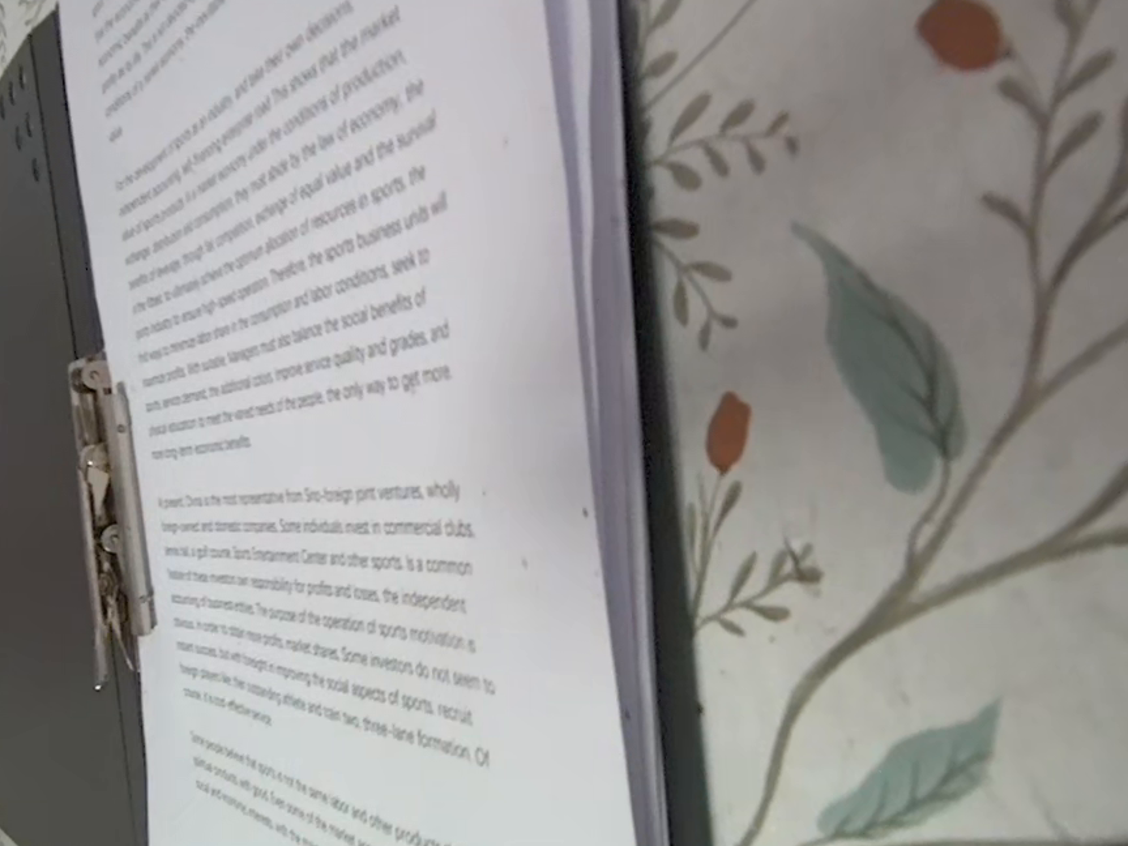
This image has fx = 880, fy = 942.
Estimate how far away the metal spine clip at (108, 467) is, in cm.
27.3
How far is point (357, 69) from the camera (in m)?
0.165
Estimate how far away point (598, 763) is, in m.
0.137
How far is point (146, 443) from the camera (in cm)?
26.2
